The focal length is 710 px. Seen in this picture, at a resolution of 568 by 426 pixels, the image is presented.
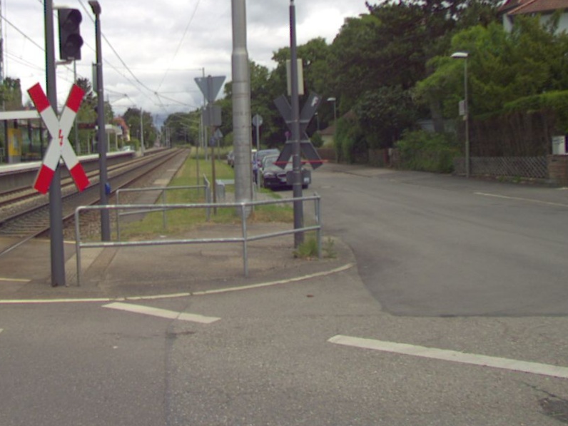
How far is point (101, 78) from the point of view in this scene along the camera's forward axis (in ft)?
39.8

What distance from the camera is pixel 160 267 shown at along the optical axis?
32.1 feet

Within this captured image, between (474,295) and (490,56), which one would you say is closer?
(474,295)

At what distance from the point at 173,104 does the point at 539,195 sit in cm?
5613

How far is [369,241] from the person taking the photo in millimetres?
13798

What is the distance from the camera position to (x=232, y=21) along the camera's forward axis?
17011 millimetres

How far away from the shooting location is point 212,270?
31.9 ft

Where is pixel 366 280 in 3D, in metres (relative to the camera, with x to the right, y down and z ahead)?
(0.95, 0.78, 9.00)

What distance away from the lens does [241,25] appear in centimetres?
1703

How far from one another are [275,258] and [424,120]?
139 feet

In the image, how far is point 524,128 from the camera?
2682cm

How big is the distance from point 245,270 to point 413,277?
82.9 inches

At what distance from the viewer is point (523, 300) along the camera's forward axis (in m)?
7.70

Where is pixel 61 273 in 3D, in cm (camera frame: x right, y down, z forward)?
(-294, 79, 913)

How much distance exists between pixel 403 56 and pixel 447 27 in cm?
474

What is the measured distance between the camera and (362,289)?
8328 mm

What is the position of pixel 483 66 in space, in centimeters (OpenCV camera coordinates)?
(784, -577, 3029)

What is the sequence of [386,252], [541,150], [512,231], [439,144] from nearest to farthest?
[386,252], [512,231], [541,150], [439,144]

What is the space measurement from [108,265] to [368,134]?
36630 millimetres

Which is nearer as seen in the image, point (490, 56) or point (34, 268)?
point (34, 268)

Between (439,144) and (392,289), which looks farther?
(439,144)

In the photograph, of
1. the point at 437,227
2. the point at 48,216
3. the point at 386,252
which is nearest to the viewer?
the point at 386,252

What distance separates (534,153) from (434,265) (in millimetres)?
17696
